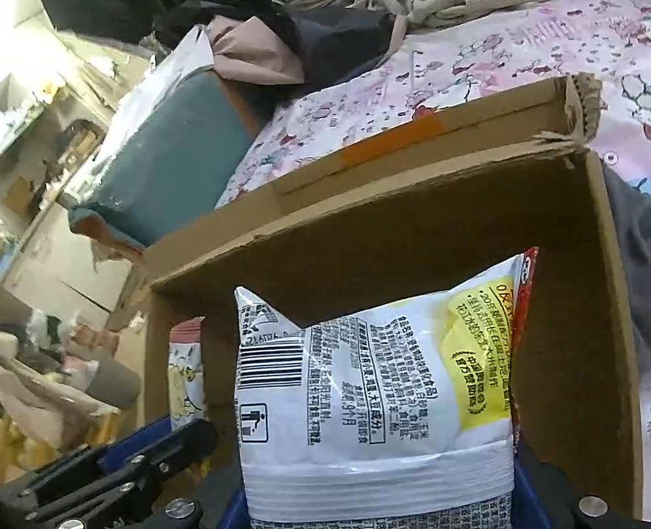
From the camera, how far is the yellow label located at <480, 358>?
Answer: Approx. 89 mm
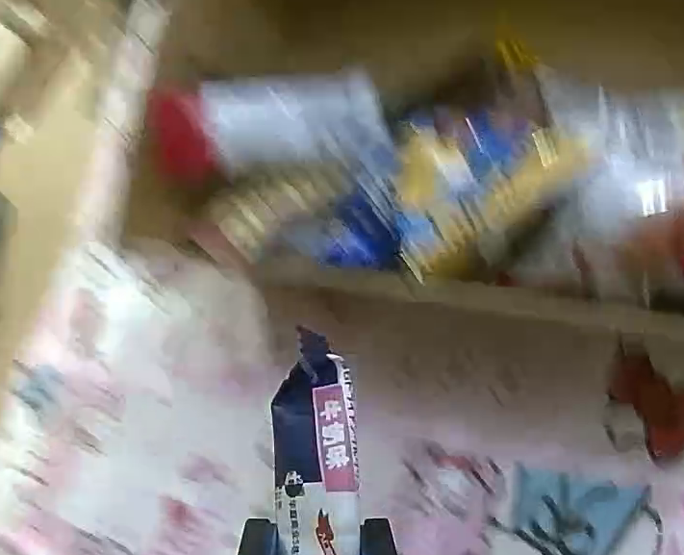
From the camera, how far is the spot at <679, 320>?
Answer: Approx. 162 mm
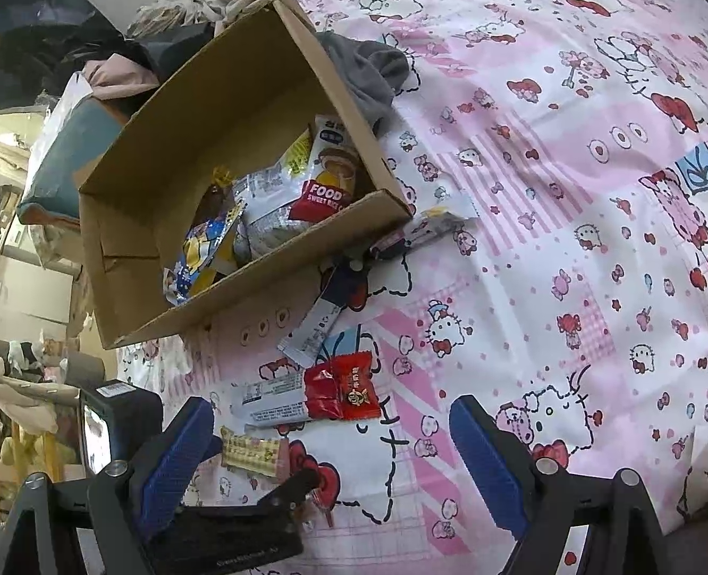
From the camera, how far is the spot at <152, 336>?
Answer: Approx. 272 mm
